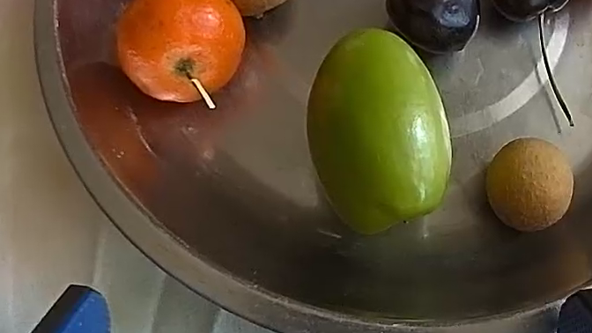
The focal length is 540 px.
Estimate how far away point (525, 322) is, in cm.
11.3
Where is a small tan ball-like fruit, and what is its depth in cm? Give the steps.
Location: (527, 176)
Opposite edges: (527, 137), (532, 230)
Size in pixels = √((532 - 527)² + (230 - 137)²) = 93 px
Real size ≈ 2.5 cm
Depth = focal length · real size / size in pixels = 540 · 2.5 / 93 = 14.5 cm
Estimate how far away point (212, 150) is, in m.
0.161
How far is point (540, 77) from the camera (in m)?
0.166
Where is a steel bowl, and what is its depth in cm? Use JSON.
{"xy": [218, 196], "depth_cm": 15.2}
